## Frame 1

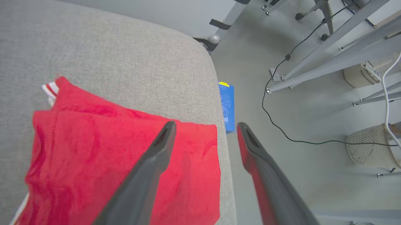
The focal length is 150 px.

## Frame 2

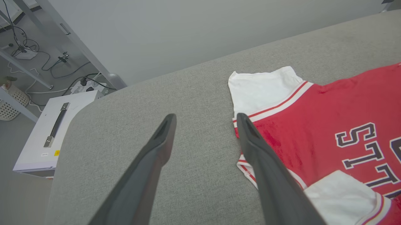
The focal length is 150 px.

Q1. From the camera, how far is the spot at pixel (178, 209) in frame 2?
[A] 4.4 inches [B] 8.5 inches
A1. [B]

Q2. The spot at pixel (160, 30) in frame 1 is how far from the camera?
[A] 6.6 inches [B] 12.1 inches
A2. [B]

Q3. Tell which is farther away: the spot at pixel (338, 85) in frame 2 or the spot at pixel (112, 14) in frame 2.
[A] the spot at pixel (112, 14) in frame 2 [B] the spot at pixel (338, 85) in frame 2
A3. [A]

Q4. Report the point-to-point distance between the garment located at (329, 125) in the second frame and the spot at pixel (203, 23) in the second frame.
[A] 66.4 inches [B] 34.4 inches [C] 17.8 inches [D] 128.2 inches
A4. [C]

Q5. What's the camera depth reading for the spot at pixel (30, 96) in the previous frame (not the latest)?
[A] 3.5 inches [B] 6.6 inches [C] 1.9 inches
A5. [B]

